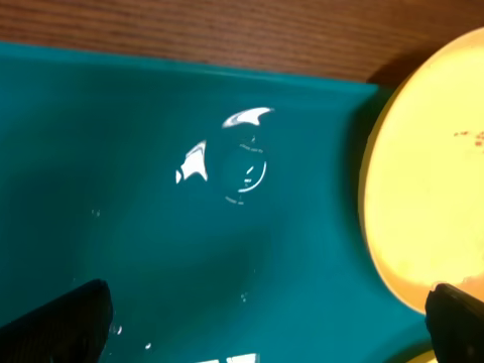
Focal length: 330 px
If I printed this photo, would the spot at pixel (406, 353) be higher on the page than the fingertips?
No

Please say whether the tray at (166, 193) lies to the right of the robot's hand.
No

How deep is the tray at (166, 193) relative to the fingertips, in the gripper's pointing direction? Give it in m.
Approx. 0.082 meters

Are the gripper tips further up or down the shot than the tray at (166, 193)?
Down

